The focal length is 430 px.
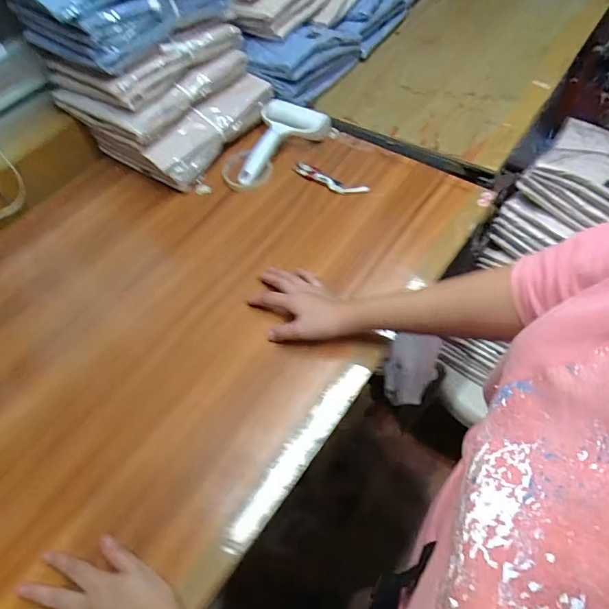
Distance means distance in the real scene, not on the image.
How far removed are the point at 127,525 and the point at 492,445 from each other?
0.380 meters

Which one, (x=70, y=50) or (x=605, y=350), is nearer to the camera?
(x=605, y=350)

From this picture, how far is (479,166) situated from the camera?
697 mm

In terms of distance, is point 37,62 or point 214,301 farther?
point 37,62

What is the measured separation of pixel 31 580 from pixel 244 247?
45.9cm

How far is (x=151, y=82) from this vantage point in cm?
64.6

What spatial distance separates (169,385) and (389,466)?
960 mm

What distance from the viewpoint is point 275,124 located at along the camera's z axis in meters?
0.727

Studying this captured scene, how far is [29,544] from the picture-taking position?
1.421ft

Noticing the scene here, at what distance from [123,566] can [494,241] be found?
74.9cm

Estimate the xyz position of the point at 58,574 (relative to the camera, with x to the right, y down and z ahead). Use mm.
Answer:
(-240, 264, 419)

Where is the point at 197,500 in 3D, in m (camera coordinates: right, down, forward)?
(-0.114, 0.208, 0.455)

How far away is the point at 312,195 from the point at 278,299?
0.226 meters

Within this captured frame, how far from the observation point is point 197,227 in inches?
26.87

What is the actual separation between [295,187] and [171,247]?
0.220 metres

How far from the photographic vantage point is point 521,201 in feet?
2.487

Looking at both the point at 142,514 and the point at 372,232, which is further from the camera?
the point at 372,232

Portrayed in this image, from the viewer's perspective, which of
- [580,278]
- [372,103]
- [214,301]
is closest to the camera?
[580,278]

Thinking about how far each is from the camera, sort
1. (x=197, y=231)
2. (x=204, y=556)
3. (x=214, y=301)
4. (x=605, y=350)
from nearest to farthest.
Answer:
(x=605, y=350), (x=204, y=556), (x=214, y=301), (x=197, y=231)

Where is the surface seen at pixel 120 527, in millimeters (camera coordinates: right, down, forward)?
(-190, 230, 443)

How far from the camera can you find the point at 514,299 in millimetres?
396

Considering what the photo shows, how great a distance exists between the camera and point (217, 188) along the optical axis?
0.719 meters

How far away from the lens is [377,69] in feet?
2.790
